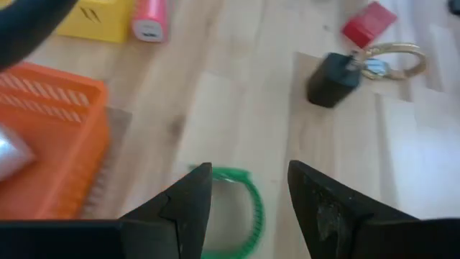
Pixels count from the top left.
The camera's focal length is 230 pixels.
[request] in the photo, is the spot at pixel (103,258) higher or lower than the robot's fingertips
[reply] lower
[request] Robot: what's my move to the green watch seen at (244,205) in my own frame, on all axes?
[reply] 0.001 meters to the left / 0.058 meters down / 0.052 meters forward
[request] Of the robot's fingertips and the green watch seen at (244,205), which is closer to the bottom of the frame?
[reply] the green watch seen at (244,205)
